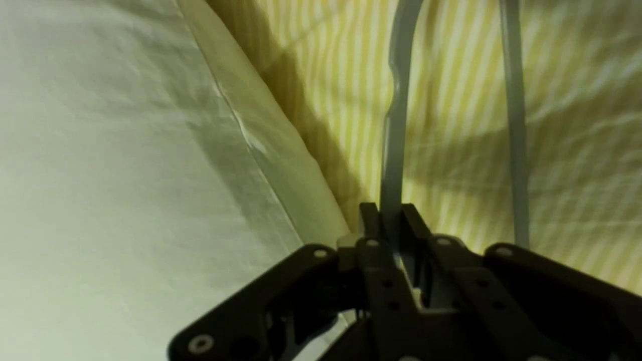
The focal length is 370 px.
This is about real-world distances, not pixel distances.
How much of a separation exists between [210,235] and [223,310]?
0.072 metres

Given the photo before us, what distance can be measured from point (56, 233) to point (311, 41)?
0.152m

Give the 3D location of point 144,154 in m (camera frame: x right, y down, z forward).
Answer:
(-0.073, -0.012, 0.149)

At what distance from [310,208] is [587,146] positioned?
5.43 inches

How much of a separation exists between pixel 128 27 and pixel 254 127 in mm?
66

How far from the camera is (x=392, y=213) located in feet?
0.535

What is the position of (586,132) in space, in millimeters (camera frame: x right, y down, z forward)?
(121, -23, 169)

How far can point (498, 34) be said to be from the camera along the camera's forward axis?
0.163m

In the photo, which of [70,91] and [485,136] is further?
[485,136]

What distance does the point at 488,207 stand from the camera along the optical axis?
0.212m

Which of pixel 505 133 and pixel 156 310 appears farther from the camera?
pixel 505 133

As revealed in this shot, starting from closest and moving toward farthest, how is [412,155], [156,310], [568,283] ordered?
[568,283] → [156,310] → [412,155]

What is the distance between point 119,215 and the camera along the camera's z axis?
0.491 ft

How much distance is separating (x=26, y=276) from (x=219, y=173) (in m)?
0.091

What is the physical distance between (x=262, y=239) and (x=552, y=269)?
11.5 centimetres

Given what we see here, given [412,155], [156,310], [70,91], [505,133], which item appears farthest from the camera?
[412,155]

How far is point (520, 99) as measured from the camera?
0.569 feet

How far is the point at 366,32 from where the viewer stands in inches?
7.40

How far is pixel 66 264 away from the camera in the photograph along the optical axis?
153 millimetres

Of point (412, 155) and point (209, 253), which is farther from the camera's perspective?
point (412, 155)

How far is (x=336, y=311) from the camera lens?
12.4cm

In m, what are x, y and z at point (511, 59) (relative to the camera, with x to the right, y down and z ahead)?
(0.085, -0.056, 0.166)

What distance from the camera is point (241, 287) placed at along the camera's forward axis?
0.167m
